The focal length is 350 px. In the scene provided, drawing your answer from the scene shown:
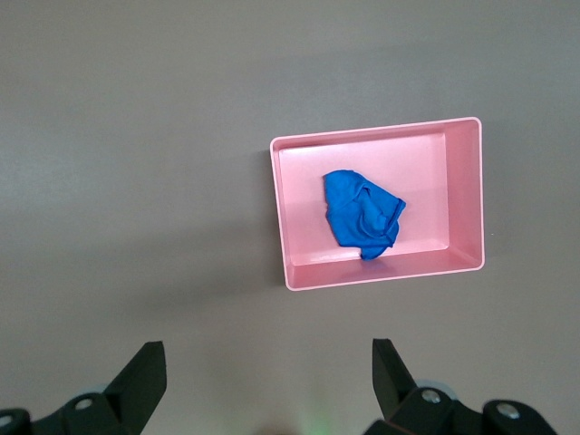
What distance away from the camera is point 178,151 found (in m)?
0.61

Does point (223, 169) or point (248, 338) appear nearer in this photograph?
point (223, 169)

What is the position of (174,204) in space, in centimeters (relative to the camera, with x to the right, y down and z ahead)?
(-21.0, -2.6, 62.6)

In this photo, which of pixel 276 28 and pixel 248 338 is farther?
pixel 248 338

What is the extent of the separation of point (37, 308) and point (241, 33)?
625 millimetres

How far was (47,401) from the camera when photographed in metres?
0.69

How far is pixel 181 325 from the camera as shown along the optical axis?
663 millimetres

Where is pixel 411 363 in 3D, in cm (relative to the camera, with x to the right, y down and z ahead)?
(23.3, 28.3, 68.0)

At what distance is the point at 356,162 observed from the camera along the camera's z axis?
2.049 ft

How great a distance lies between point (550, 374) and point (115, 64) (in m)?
1.00

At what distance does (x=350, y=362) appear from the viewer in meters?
0.68

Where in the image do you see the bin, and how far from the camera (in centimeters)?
[282, 217], 60.0 centimeters

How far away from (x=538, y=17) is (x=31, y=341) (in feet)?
3.54

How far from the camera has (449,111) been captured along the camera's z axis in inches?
23.84

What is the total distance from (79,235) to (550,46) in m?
0.89

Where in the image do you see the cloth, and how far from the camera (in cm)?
(362, 217), 62.3 cm

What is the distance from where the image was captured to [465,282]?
2.151 feet

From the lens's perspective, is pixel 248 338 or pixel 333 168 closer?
pixel 333 168

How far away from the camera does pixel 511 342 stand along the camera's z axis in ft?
2.22
